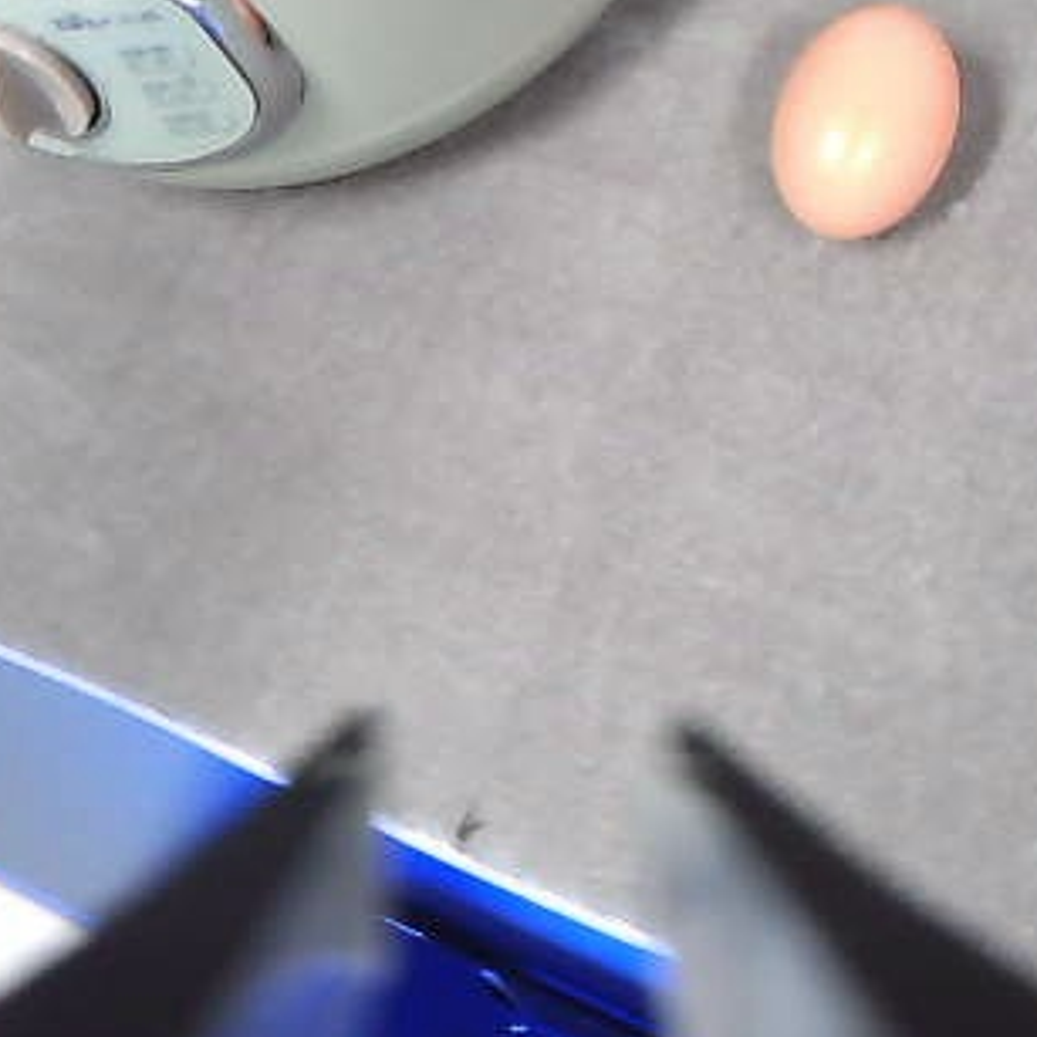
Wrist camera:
**How wide do my fingers need to spread to hold the egg at column 866, row 119? Measure in cm. Roughly is fine. Digits only.**
4

